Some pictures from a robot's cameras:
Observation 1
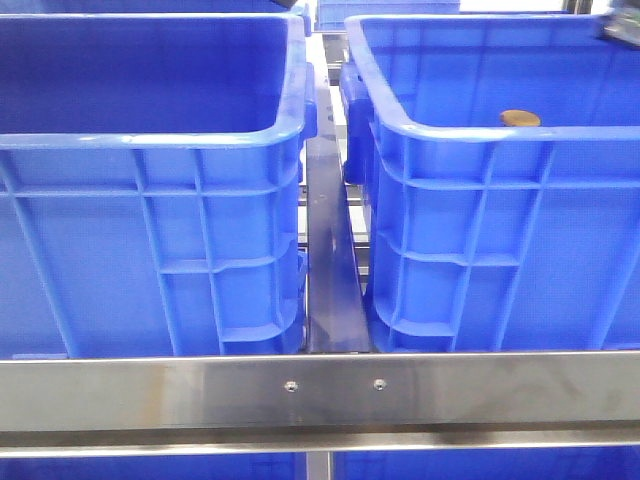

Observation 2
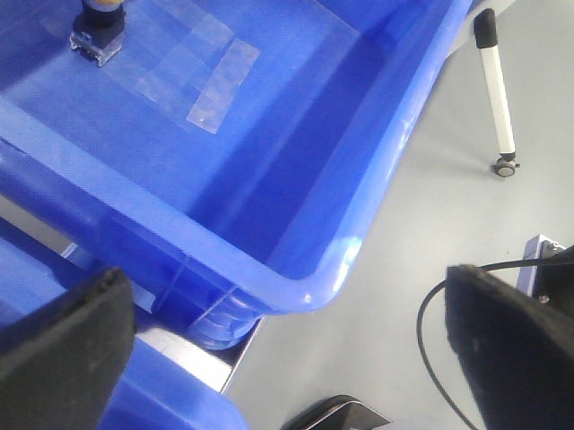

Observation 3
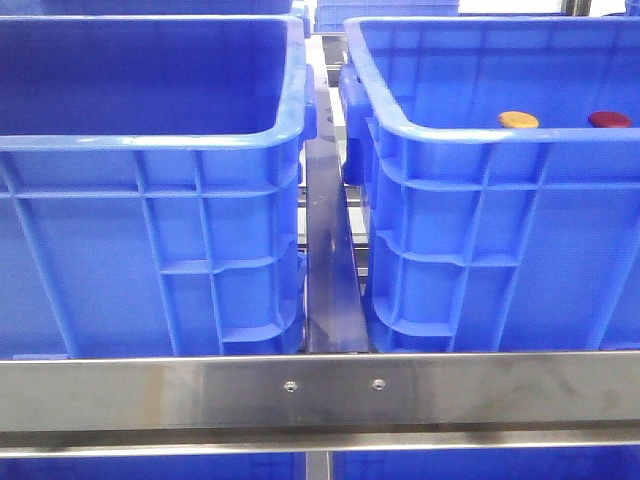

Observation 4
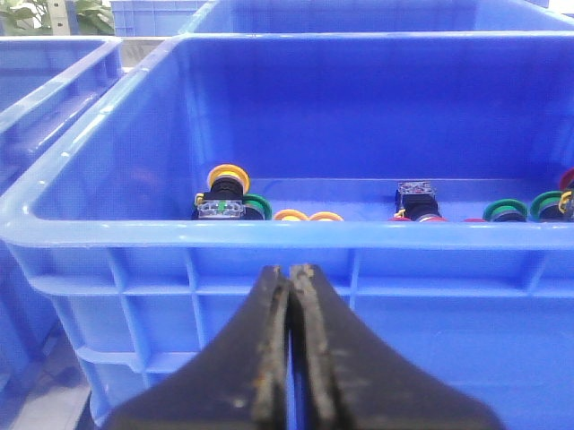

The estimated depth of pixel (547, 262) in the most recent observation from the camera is 17.2 centimetres.
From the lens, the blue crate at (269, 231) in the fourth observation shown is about 17.0 centimetres away.
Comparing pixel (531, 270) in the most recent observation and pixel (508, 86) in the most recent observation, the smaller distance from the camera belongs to pixel (531, 270) in the most recent observation.
